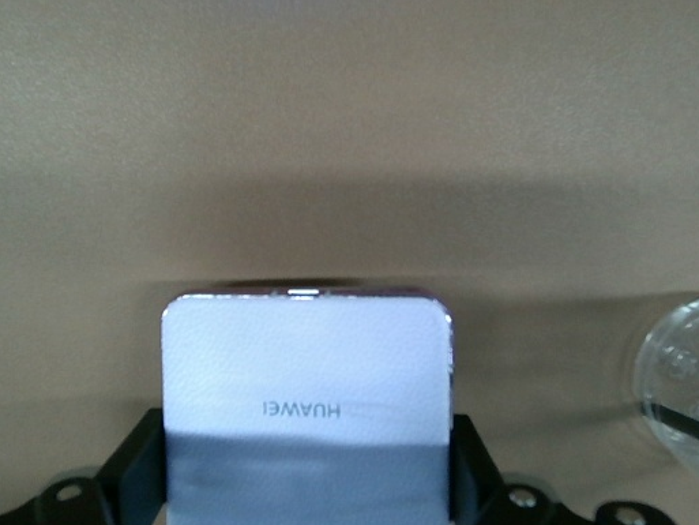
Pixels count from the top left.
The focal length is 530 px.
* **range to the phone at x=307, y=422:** 137 mm
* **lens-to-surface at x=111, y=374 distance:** 168 mm
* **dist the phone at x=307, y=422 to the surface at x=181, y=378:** 35 mm
